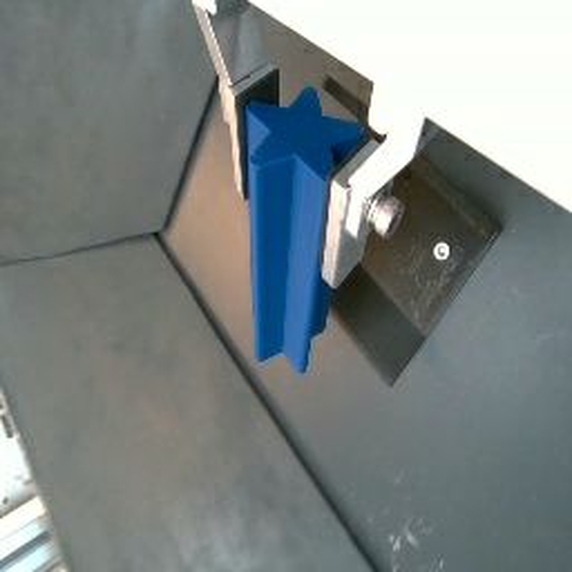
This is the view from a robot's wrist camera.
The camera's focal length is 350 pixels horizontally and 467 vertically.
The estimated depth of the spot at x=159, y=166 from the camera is 0.39 meters.
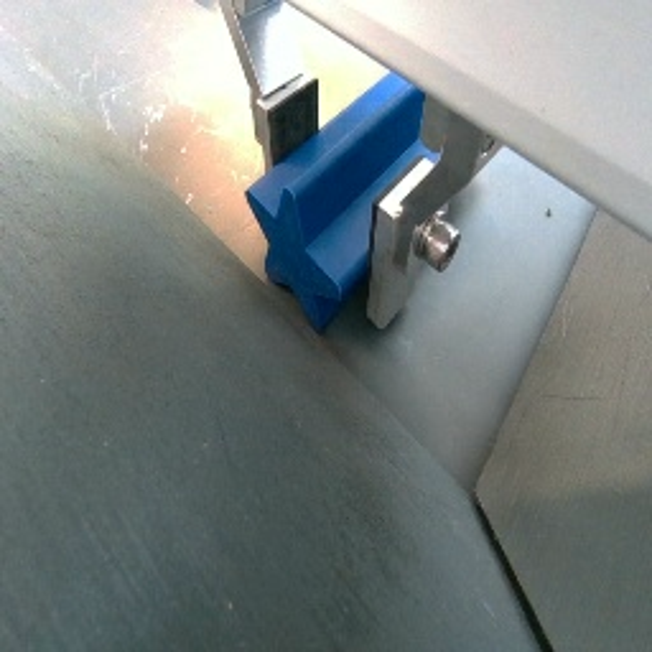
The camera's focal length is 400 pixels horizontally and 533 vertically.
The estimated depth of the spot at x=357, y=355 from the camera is 0.14 meters.
